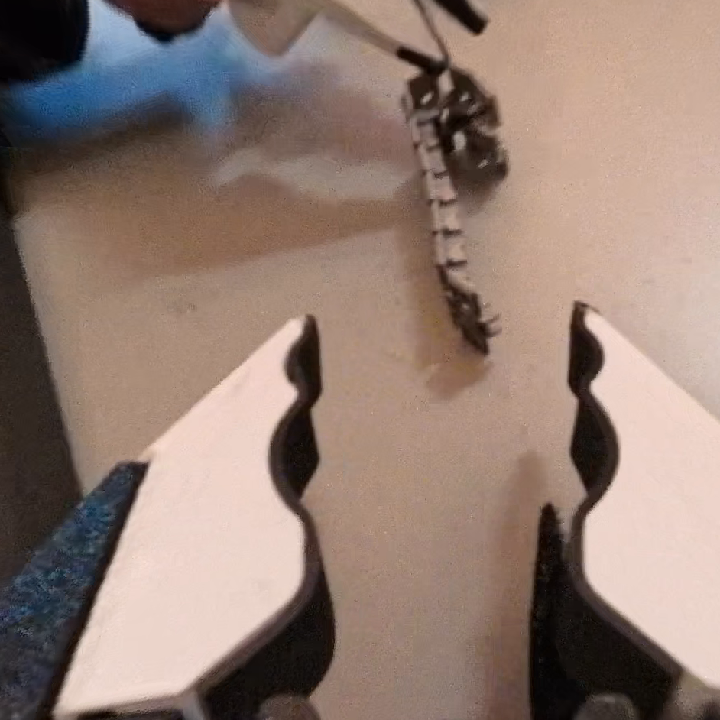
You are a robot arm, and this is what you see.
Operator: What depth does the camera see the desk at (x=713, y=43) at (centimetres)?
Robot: 22.2 cm
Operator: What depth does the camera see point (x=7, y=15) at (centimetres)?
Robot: 29.0 cm
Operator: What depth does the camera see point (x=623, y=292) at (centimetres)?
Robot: 19.4 cm
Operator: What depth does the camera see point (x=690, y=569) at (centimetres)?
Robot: 6.8 cm
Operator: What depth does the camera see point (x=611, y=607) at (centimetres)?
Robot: 6.5 cm
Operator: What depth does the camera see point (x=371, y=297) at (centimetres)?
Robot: 22.6 cm
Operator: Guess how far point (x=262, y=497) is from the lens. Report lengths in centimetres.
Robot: 8.7 cm
